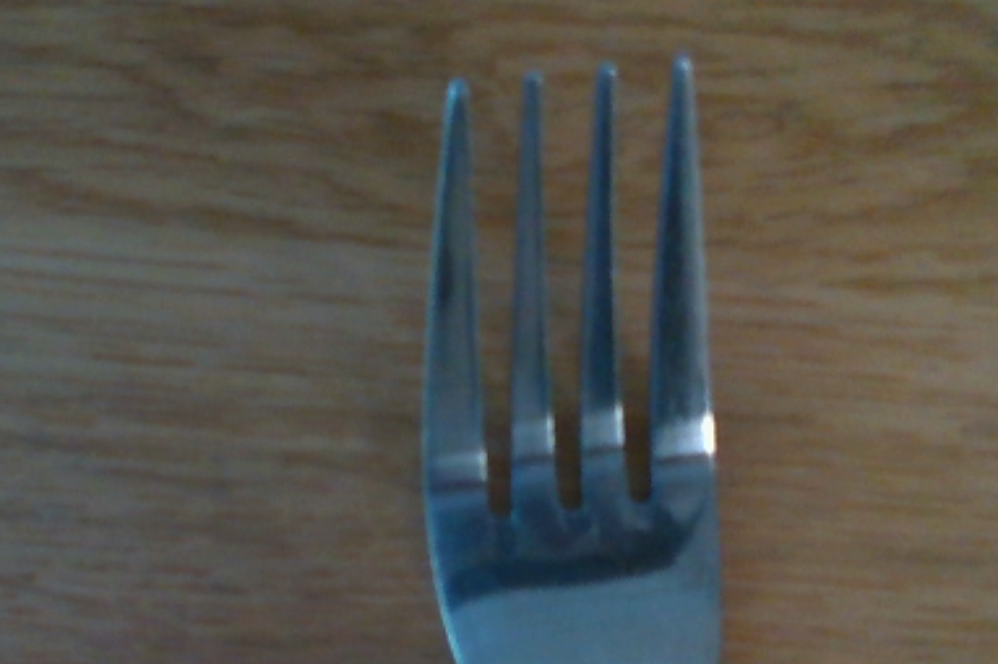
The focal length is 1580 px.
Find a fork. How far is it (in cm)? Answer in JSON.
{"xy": [579, 610], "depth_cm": 14.9}
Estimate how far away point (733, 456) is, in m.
0.154
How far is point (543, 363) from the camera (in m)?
0.152
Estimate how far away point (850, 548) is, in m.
0.154
